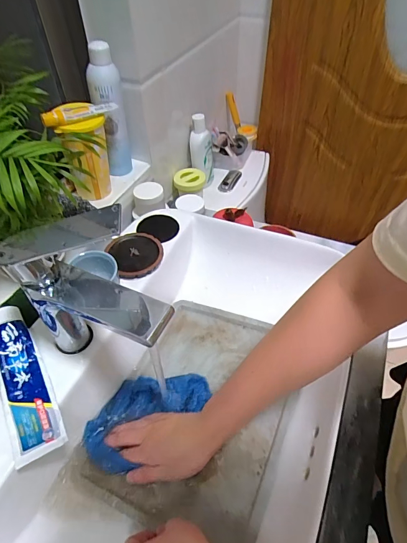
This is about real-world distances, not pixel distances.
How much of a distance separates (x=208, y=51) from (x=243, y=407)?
0.919 meters

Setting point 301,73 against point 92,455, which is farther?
point 301,73

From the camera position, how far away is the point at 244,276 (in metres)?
0.605

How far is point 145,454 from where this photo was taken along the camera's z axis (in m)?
0.408

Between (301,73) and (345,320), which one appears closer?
(345,320)

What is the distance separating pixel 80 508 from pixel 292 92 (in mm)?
1167

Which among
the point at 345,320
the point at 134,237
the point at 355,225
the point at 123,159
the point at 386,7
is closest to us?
the point at 345,320

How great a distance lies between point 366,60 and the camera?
3.162 ft

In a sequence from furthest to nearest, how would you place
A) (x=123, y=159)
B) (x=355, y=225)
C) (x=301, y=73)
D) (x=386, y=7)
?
(x=355, y=225) > (x=301, y=73) > (x=386, y=7) > (x=123, y=159)

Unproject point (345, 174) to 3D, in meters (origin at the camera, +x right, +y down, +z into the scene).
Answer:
(0.468, -0.320, 1.148)

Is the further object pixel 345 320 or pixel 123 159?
pixel 123 159

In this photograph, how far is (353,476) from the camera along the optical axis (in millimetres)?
402

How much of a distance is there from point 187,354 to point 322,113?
2.897 feet

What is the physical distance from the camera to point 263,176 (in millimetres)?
1029

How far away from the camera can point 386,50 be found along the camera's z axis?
94.4 cm

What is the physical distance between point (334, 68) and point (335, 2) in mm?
157

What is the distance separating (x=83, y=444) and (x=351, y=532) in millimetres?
325

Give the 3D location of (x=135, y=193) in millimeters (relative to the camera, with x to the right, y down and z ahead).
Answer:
(-132, -153, 680)

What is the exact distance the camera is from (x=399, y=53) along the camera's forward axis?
942mm

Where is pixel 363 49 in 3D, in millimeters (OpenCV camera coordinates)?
(439, -607, 951)

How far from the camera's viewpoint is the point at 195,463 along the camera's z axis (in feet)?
1.261

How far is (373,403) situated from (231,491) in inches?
8.54

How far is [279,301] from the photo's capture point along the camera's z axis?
0.589 metres
